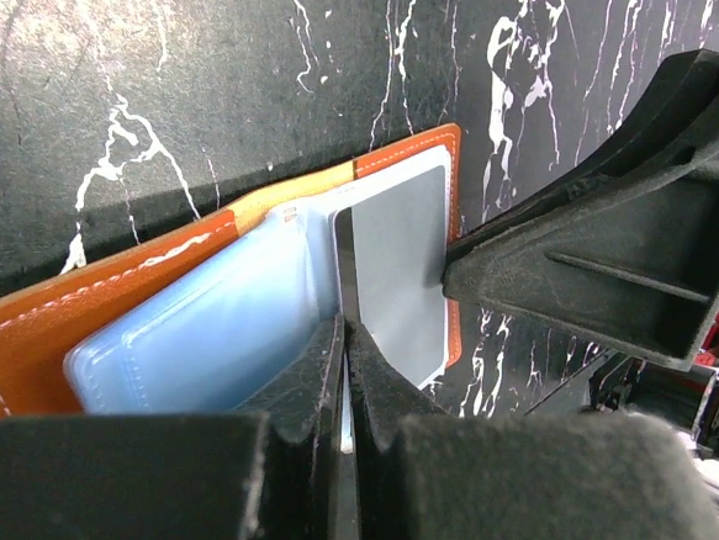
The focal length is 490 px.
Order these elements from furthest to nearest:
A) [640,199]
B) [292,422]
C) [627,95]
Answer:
[627,95] → [640,199] → [292,422]

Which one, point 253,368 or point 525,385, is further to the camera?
point 525,385

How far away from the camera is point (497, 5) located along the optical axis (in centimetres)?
18.1

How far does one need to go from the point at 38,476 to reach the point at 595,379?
0.428 metres

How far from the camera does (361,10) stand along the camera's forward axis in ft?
0.451

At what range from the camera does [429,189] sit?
0.525ft

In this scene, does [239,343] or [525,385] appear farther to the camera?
[525,385]

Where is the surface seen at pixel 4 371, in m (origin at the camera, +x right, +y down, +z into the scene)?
(-0.066, 0.019, 0.087)

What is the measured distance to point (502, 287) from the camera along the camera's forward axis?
0.535 ft

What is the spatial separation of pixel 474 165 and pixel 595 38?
0.377 feet

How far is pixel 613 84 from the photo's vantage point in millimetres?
274

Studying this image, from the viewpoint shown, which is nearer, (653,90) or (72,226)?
(72,226)

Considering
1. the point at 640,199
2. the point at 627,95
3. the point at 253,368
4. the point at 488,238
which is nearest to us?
the point at 253,368

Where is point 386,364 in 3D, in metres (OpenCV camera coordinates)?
(0.006, 0.021, 0.106)

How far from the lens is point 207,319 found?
0.107 m

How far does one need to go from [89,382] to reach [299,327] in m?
0.055

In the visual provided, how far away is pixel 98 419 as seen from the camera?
33 millimetres

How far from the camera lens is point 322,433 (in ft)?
0.230

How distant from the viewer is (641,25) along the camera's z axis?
281mm

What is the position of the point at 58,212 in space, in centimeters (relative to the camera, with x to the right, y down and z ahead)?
(-6.1, -1.2, 9.7)

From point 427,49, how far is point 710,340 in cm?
13.3

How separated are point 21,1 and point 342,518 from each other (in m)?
0.192

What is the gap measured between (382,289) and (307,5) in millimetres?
83
